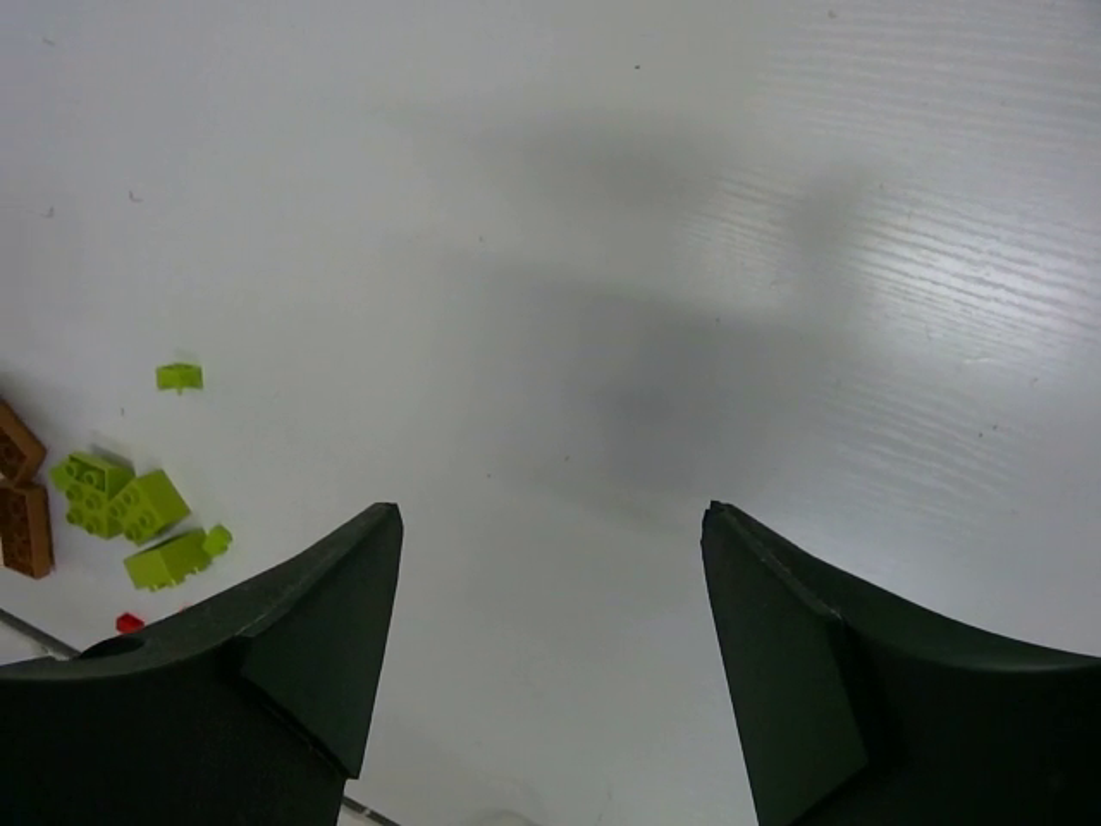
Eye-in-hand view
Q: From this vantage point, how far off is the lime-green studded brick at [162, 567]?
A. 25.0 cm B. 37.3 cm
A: B. 37.3 cm
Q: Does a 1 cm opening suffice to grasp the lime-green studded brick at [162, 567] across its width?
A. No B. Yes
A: A. No
